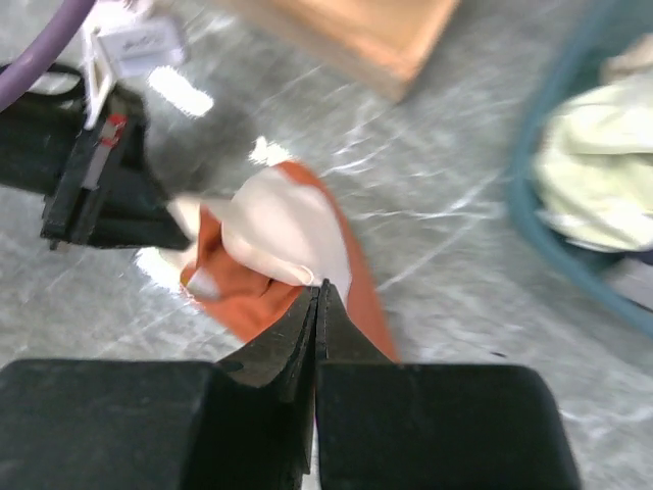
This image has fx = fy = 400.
The z-distance from the camera to the spot at pixel 412,175 is 33.9 centimeters.
Comparing how far the spot at pixel 42,142 and the spot at pixel 458,153 are from the camera, the farther is the spot at pixel 458,153.
From the viewpoint of this photo, the spot at pixel 162,354 is 33.8 centimeters away.
